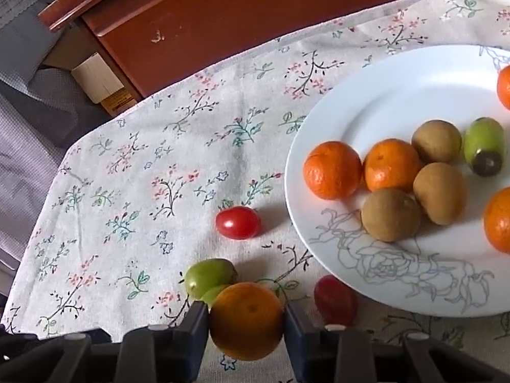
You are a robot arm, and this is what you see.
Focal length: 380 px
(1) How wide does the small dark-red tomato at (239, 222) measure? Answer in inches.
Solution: Somewhere near 0.8 in.
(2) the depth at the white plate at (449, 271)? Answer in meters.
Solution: Its depth is about 0.157 m.
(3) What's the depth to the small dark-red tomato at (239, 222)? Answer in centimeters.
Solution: 23.1 cm or so.
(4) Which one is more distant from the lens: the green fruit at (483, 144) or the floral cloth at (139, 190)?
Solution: The floral cloth is more distant.
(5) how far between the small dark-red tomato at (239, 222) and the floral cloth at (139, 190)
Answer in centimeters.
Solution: My estimate is 13.8 cm.
